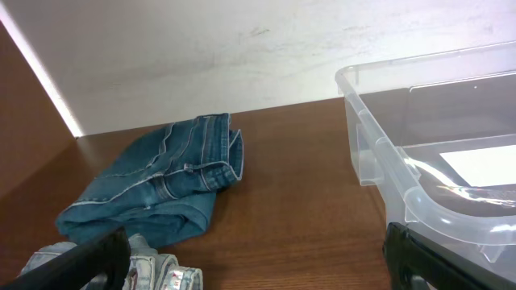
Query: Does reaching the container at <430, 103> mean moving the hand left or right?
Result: The answer is right.
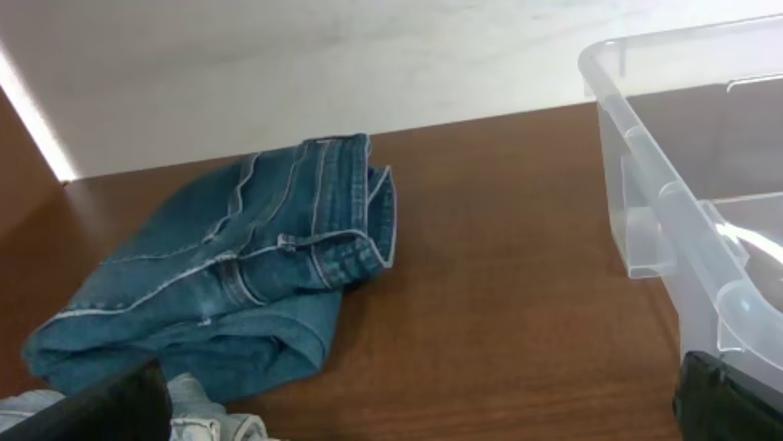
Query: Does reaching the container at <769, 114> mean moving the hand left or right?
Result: The answer is right.
